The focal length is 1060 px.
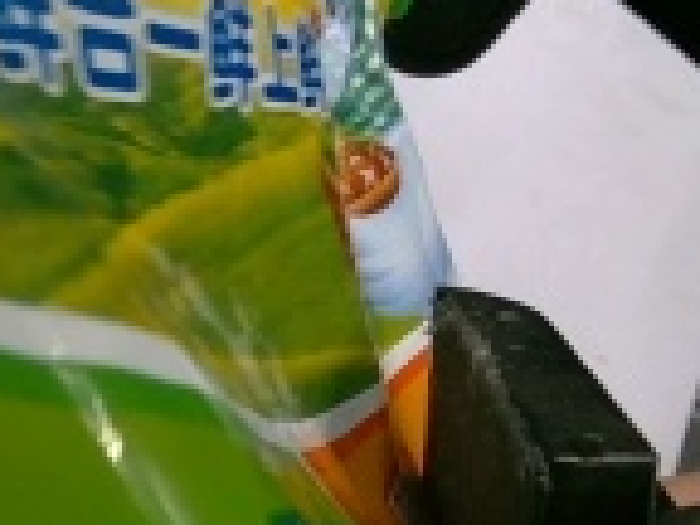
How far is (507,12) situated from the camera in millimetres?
233

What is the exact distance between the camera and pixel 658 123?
0.46 metres

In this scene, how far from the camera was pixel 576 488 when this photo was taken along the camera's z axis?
76 mm

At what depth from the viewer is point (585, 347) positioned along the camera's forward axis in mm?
372

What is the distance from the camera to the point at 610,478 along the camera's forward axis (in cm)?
7.6

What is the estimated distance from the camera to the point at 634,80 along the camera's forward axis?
47.2cm
